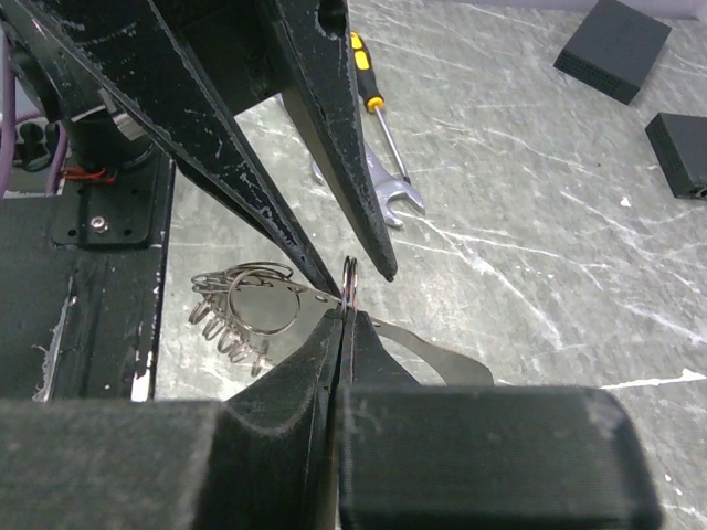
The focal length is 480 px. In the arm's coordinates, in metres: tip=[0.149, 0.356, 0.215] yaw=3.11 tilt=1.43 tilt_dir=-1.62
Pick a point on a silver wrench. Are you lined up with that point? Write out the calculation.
Silver wrench: pixel (391, 190)
Spot straight below the gripper: (316, 449)
Offset right in the image ~ 0.055 m
Offset up in the image ~ 0.223 m
Image right, in the arm's axes = (cos(yaw), sin(yaw)) = (cos(3.11), sin(3.11)) = (-1.000, 0.032)
Image up, in the arm's axes = (-sin(yaw), cos(yaw)) = (-0.032, -1.000)
Move = offset right * image right + offset up * image up = 0.055 * (-1.000, 0.032) + 0.223 * (-0.032, -1.000) = (-0.062, -0.221) m
Goal = tip + move = (0.149, 0.356) + (-0.062, -0.221) = (0.087, 0.135) m
Distance to move = sqrt((-0.062)**2 + (-0.221)**2) = 0.230 m
Lined up (within 0.02 m)? 0.230 >= 0.02, so no
